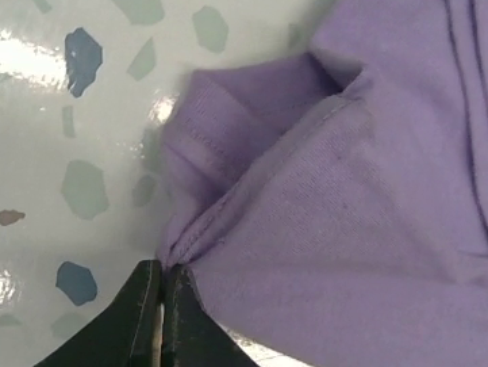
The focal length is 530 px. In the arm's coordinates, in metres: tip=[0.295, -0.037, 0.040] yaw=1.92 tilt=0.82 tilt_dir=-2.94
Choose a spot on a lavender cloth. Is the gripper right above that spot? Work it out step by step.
Lavender cloth: pixel (396, 192)
Spot straight below the gripper: (154, 256)
Offset right in the picture ≈ 0.081 m
Offset up in the picture ≈ 0.021 m
Picture right, in the arm's axes = (cos(yaw), sin(yaw)) = (cos(1.92), sin(1.92)) = (-0.342, 0.940)
Picture up, in the arm's axes = (-sin(yaw), cos(yaw)) = (-0.940, -0.342)
Move = offset right × picture right + offset up × picture up = 0.081 × (-0.342, 0.940) + 0.021 × (-0.940, -0.342) = (-0.047, 0.069) m
Target = tip + move = (0.295, -0.037) + (-0.047, 0.069) = (0.248, 0.032) m
Length of the move = √((-0.047)² + 0.069²) = 0.083 m
Lined up (within 0.02 m)? 0.083 ≥ 0.02, so no
